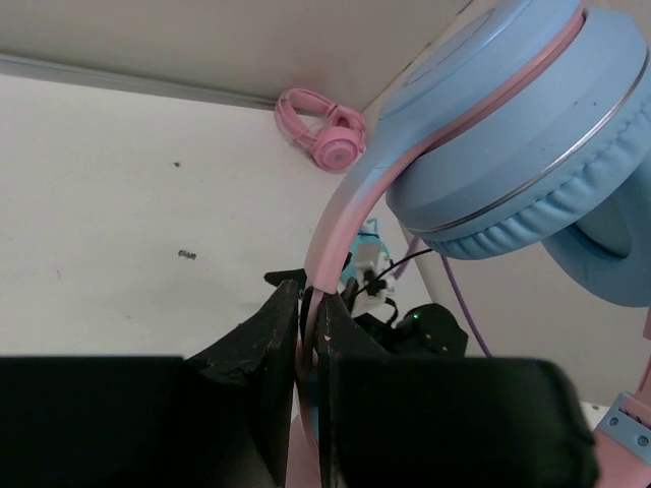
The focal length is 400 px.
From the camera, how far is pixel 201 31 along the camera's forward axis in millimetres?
668

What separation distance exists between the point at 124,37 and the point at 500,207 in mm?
722

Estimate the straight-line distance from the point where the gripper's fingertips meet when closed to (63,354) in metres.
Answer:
0.469

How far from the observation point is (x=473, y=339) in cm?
88.9

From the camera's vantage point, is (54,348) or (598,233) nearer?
(598,233)

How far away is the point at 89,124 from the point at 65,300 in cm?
28.6

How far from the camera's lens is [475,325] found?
0.885 metres

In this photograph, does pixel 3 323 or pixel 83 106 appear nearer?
pixel 3 323

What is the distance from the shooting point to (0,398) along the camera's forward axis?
0.107ft

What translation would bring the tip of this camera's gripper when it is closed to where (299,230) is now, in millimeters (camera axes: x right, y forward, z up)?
(-45, 641, 51)

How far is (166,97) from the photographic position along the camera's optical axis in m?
0.730

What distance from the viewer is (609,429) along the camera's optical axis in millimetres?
400

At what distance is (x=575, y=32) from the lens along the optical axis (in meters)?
0.089

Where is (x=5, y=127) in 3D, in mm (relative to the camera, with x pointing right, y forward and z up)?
(-440, 543, 165)

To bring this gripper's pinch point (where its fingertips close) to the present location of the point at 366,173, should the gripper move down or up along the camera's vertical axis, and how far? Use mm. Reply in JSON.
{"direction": "up", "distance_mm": 38}

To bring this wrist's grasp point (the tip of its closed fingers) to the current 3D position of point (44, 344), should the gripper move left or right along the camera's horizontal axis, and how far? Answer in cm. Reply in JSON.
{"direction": "left", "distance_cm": 32.9}

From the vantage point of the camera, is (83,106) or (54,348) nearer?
(54,348)

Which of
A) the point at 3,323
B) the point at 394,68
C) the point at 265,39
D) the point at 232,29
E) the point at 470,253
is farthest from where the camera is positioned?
the point at 394,68

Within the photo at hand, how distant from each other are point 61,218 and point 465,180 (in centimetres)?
59.0

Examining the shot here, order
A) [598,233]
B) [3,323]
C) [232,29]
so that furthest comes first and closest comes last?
1. [232,29]
2. [3,323]
3. [598,233]

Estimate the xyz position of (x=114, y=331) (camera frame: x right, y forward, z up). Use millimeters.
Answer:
(-278, 522, -111)

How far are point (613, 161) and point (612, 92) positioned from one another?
15 millimetres

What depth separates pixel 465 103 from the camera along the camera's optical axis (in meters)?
0.097

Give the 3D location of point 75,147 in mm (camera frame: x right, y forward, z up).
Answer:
(-373, 590, 149)

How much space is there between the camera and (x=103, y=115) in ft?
2.091

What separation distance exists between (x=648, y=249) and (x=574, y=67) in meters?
0.082

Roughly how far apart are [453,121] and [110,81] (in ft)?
2.429
